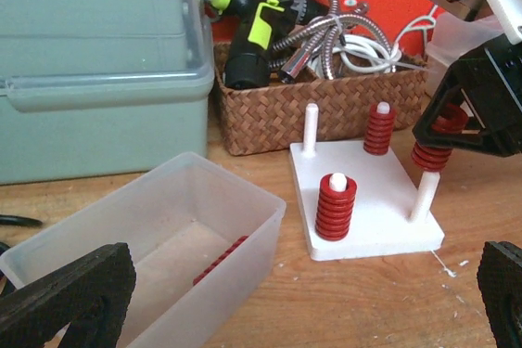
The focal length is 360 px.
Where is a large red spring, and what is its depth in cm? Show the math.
Location: (382, 117)
Endpoints: (374, 154), (385, 102)
Size in pixels = √((385 - 374)² + (154 - 102)²) = 53 px
Actual size ≈ 6.2 cm
Distance from the camera = focal length · actual size / size in pixels = 360 · 6.2 / 53 = 42.1 cm
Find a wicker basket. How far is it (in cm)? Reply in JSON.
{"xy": [262, 120], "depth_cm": 40.5}
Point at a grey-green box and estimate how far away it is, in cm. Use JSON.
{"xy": [108, 66], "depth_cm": 32.1}
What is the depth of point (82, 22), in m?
0.299
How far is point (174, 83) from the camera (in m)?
0.329
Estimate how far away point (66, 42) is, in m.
0.303
